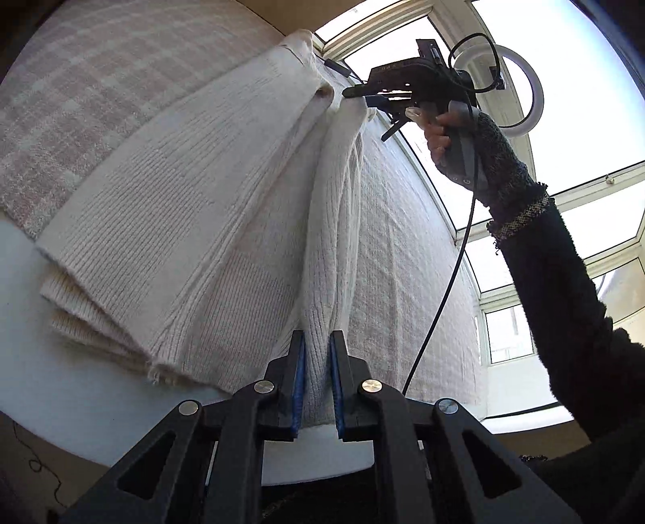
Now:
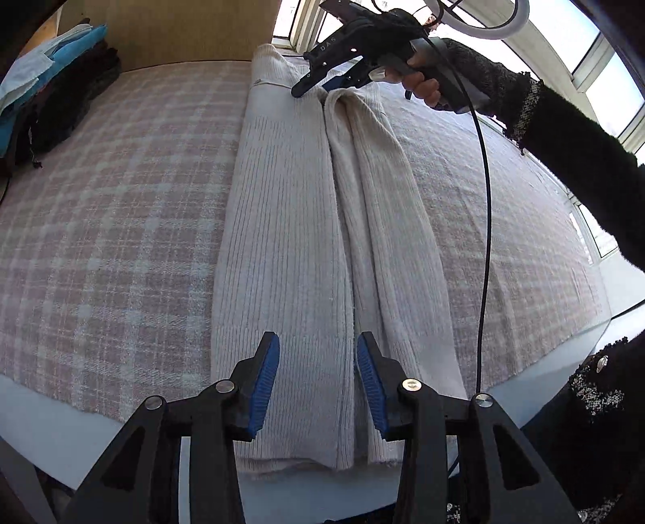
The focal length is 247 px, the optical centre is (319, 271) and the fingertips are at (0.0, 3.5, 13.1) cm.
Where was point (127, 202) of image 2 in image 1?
[104, 56]
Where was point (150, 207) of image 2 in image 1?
[117, 70]
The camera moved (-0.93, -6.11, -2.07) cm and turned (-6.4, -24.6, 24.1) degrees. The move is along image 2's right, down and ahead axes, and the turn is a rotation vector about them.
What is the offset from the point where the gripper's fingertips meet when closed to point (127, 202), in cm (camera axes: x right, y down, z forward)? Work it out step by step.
Match in image 1: (104, 56)
Lens distortion: too large to triangulate
Depth ~ 15.8 cm
Right of the camera ~ -16.4 cm
Down from the camera ~ -5.9 cm
From the fingertips = (right, down, depth) - fingertips = (-16.4, -5.9, 15.8) - (0.0, 3.5, 13.1) = (-16.4, -9.4, 2.7) cm
Is that point where the fingertips would close? no
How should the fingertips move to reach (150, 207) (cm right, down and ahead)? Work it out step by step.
Match in image 1: (117, 70)
Lens distortion: too large to triangulate
Depth ~ 16.2 cm
Right of the camera ~ -13.7 cm
Down from the camera ~ -5.2 cm
From the fingertips = (right, down, depth) - fingertips = (-13.7, -5.2, 16.2) - (0.0, 3.5, 13.1) = (-13.7, -8.7, 3.1) cm
Is that point where the fingertips would close? no
